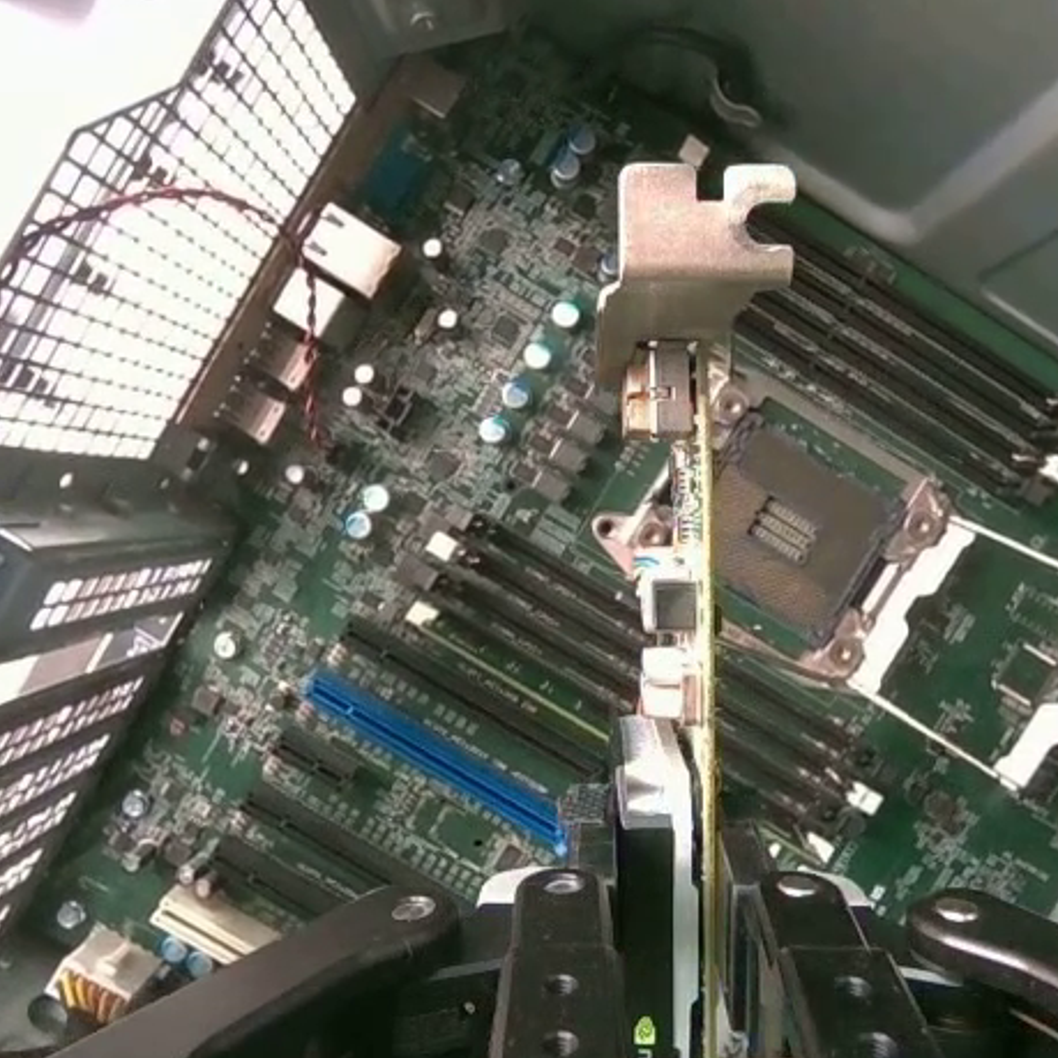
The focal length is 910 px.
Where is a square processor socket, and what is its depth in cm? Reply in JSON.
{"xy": [800, 533], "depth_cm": 28.4}
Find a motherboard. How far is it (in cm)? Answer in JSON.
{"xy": [973, 609], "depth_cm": 28.9}
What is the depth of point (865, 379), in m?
0.28
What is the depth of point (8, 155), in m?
0.13
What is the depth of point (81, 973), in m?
0.26
